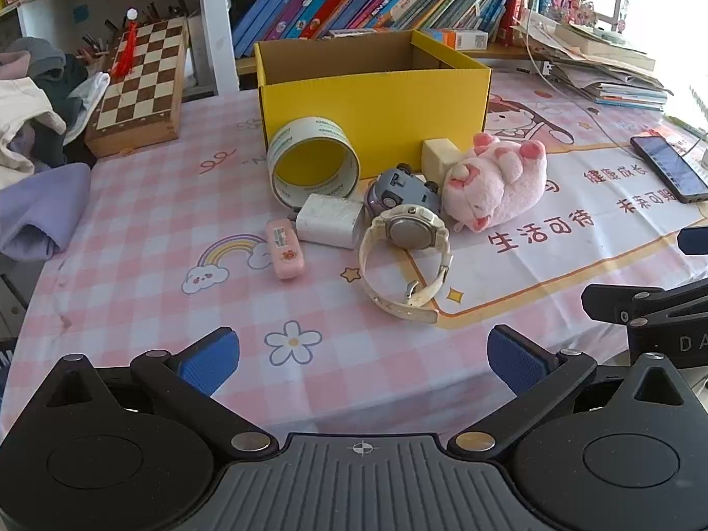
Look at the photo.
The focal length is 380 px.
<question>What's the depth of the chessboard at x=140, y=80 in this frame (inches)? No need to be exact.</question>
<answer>Close to 19 inches.</answer>
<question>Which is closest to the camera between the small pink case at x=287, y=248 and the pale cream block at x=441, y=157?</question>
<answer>The small pink case.</answer>
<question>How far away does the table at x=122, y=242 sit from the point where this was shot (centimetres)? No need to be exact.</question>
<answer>It's roughly 33 centimetres from the lens.</answer>
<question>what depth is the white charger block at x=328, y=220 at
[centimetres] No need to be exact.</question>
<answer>About 32 centimetres.</answer>
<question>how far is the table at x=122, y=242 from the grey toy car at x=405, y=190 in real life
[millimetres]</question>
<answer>Close to 284 millimetres.</answer>
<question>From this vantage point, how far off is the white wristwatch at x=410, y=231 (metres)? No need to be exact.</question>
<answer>Approximately 0.30 metres.</answer>
